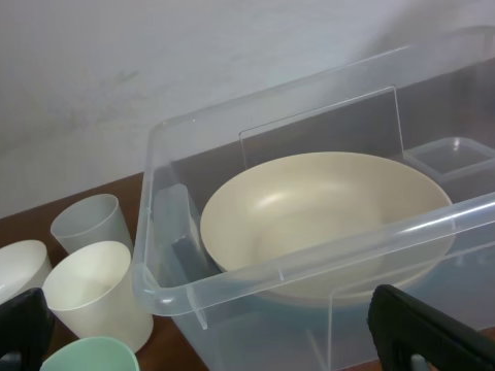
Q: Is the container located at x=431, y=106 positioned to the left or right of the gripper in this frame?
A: Right.
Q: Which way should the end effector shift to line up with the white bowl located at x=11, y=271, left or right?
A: Left.
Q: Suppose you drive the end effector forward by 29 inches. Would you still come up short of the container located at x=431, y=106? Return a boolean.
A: False
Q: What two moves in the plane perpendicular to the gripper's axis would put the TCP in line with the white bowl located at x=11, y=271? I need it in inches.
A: Left: 10.1 inches; down: 8.3 inches.
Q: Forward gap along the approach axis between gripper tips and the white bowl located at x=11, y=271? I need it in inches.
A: Approx. 10.2 inches.
